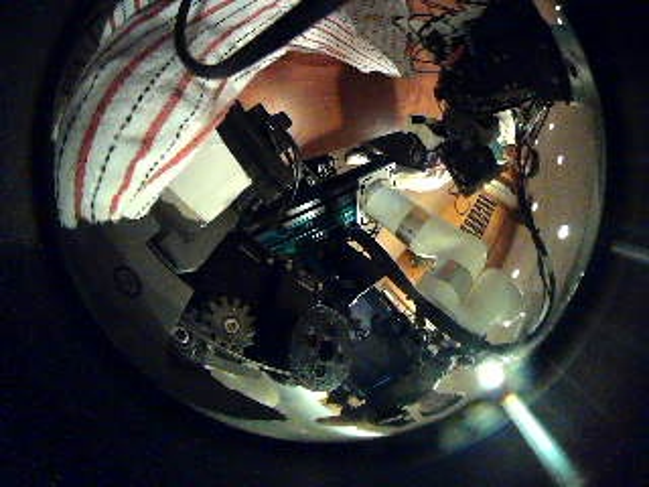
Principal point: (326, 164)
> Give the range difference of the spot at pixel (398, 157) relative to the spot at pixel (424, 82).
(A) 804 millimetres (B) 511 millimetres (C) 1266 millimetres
(B) 511 millimetres
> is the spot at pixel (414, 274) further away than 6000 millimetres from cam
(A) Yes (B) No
(B) No
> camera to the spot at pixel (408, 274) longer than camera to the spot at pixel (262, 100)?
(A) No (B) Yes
(B) Yes
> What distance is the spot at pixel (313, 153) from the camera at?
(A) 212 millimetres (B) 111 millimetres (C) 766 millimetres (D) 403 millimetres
(A) 212 millimetres
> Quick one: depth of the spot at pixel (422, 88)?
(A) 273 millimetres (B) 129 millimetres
(A) 273 millimetres
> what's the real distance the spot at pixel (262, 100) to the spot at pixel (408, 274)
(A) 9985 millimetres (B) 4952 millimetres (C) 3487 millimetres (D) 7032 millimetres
(B) 4952 millimetres
